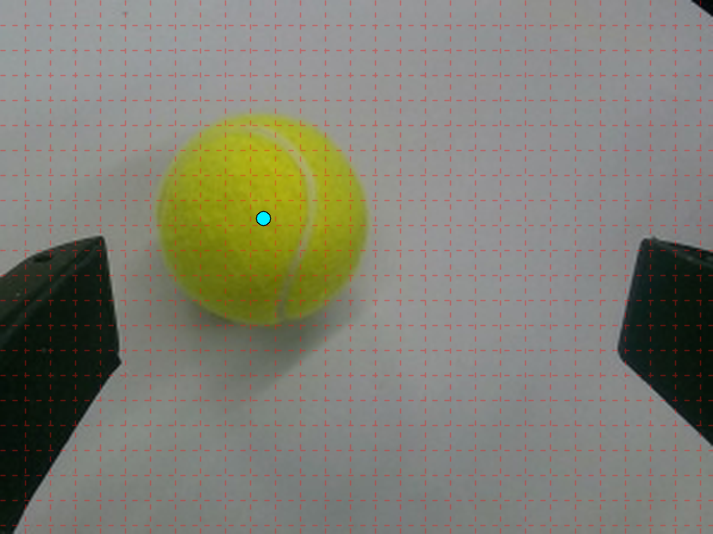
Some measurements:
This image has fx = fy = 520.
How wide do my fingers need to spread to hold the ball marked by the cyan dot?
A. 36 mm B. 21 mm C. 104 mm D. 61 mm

D

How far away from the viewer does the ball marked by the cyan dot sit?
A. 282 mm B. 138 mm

B

